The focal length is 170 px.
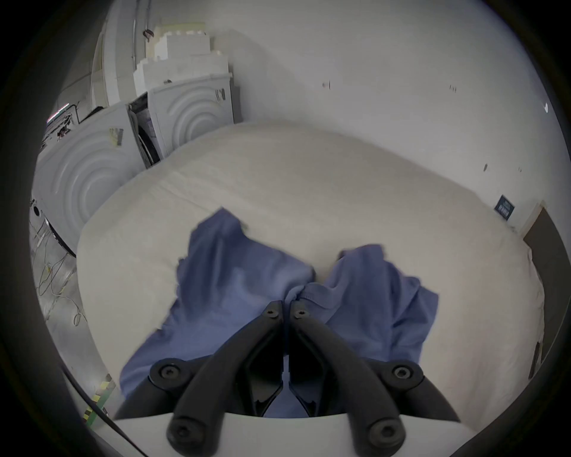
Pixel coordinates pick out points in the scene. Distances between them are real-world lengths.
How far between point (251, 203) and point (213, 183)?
0.464ft

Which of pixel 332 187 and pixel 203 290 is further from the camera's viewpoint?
pixel 332 187

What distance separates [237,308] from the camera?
194 mm

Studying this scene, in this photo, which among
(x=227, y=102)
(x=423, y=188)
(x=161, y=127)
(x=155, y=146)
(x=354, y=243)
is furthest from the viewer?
(x=227, y=102)

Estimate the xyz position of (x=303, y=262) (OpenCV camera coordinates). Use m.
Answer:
(0.027, 0.051, 0.253)

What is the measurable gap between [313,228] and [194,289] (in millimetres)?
223

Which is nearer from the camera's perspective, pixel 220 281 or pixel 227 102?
pixel 220 281

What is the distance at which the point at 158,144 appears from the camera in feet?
1.969

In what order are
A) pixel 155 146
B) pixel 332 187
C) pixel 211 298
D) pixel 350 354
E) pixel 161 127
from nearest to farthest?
pixel 350 354
pixel 211 298
pixel 332 187
pixel 161 127
pixel 155 146

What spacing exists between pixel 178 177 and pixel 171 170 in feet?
0.287

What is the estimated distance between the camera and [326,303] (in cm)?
19.0

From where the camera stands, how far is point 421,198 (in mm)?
398

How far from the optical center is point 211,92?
69.9cm

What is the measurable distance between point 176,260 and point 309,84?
3.343 ft

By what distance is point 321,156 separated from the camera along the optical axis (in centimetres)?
51.7

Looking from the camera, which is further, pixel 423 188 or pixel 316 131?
pixel 316 131

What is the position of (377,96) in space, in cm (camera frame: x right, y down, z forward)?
(44.8, -65.1, 57.8)

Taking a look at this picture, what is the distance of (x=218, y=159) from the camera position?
494mm

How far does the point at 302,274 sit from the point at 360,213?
200 mm

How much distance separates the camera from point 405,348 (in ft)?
0.491

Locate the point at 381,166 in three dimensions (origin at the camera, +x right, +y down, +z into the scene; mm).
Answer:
(341, -225, 515)

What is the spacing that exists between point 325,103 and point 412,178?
619 mm

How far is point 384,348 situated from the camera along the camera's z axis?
0.156 meters
